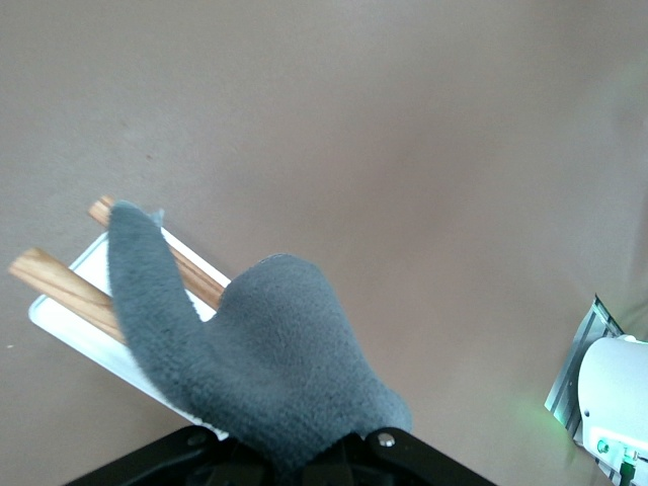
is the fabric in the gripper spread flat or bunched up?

bunched up

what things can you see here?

a grey-blue cloth, two wooden rods, a white base under them, a black gripper, and a white device with a metal bracket.

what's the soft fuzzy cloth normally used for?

drying or wiping things

From the camera's point of view, is the towel @ x=263, y=353 more than 30 centimeters away?

no

